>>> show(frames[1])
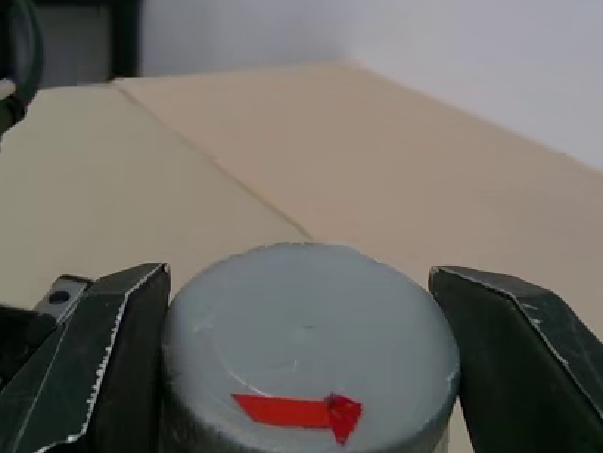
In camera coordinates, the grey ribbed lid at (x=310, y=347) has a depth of 84 mm.
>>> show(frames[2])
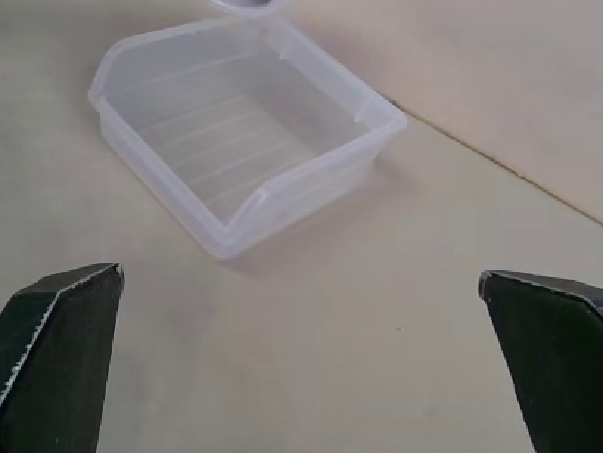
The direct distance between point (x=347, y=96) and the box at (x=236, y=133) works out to 68 mm.
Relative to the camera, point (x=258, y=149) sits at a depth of 280 mm.
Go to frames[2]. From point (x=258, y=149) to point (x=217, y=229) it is 66 mm.
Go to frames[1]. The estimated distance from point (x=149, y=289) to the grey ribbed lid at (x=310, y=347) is 25 mm.
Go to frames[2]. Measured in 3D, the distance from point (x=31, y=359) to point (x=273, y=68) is 285 mm.
